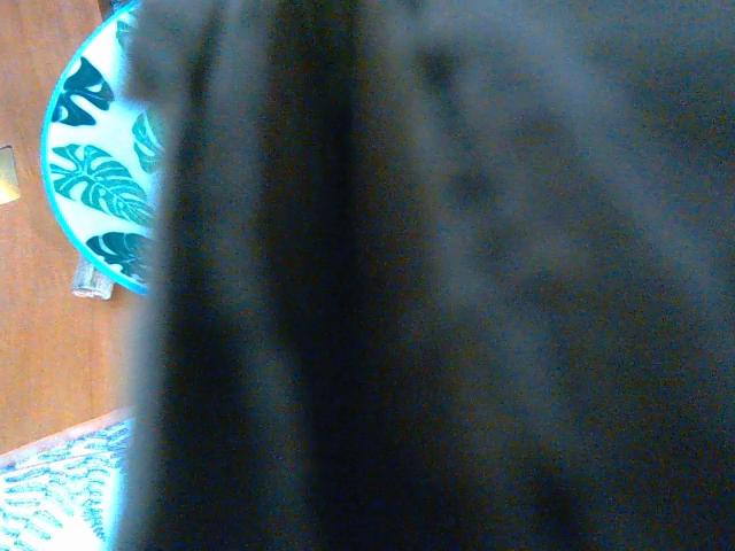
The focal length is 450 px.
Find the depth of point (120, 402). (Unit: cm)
Around 14.9 centimetres.
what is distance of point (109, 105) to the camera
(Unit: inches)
Around 6.0 inches.
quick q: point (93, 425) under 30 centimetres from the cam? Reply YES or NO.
YES.
